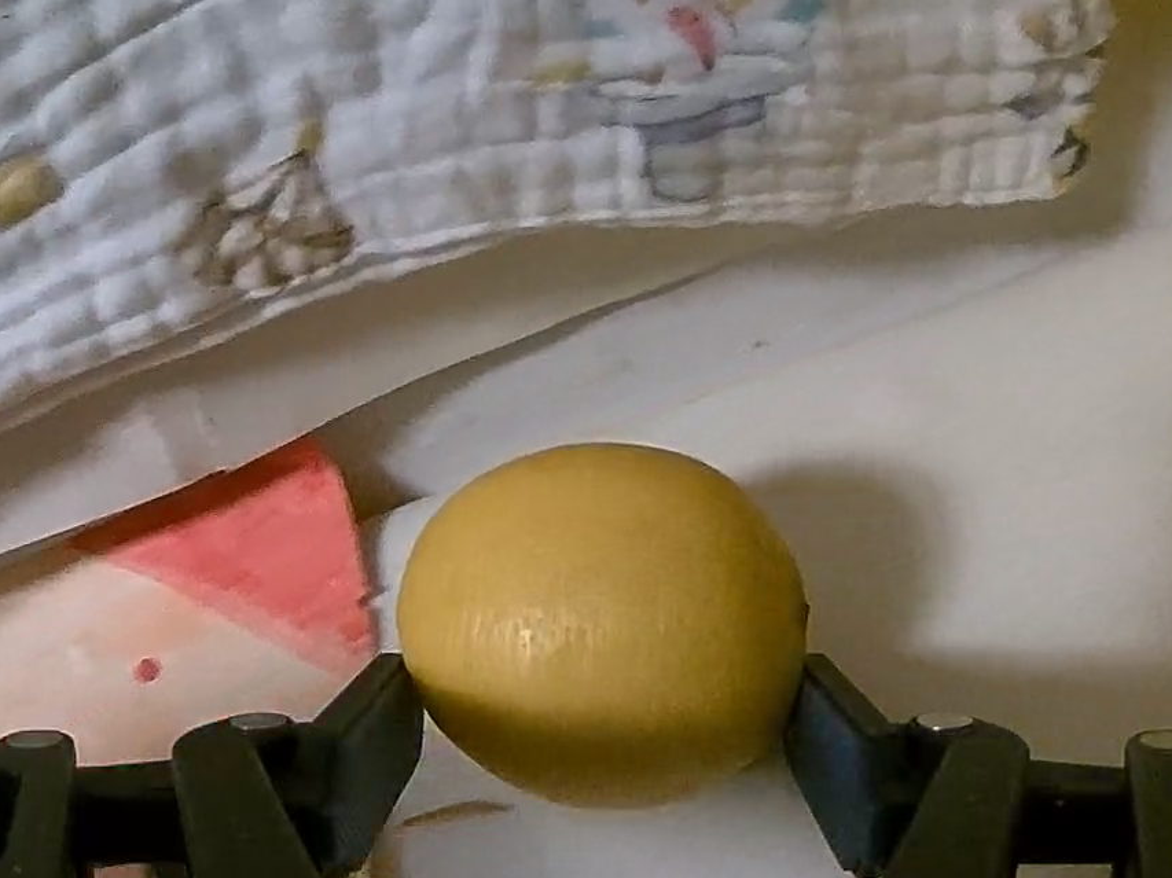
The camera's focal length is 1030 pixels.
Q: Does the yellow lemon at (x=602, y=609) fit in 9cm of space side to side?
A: Yep.
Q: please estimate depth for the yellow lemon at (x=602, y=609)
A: In camera coordinates, the yellow lemon at (x=602, y=609) has a depth of 11.9cm.
